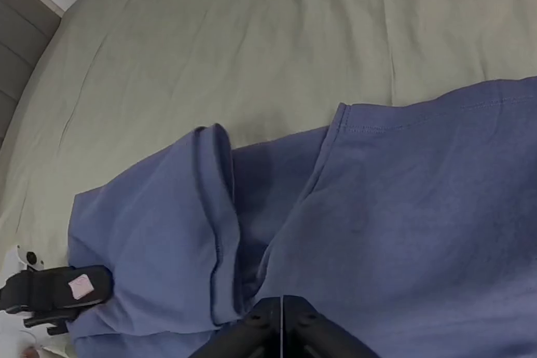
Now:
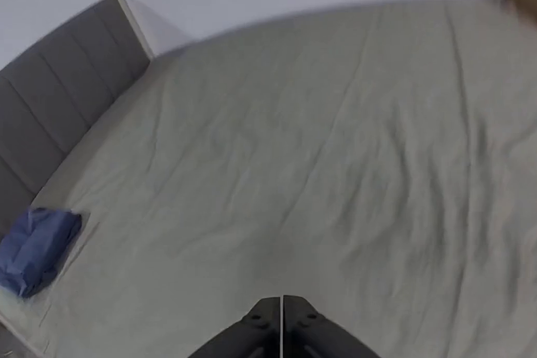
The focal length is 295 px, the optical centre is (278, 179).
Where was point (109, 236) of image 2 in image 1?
[36, 190]
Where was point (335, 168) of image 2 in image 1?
[221, 26]
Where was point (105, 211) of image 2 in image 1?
[32, 166]
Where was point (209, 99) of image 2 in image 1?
[107, 22]
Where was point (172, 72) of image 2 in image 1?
[76, 17]
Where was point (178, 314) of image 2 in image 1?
hidden
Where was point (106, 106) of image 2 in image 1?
[28, 77]
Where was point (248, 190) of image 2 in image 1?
[138, 85]
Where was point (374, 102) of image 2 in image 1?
out of view
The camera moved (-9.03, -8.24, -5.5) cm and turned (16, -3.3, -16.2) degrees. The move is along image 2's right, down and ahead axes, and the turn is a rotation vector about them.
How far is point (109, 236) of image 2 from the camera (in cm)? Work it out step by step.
Same point in image 1: (36, 190)
Lens distortion: too large to triangulate
Estimated depth ≈ 45.8 cm
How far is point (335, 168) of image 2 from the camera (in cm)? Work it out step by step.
Same point in image 1: (221, 26)
Lens distortion: too large to triangulate
Estimated depth ≈ 41.6 cm
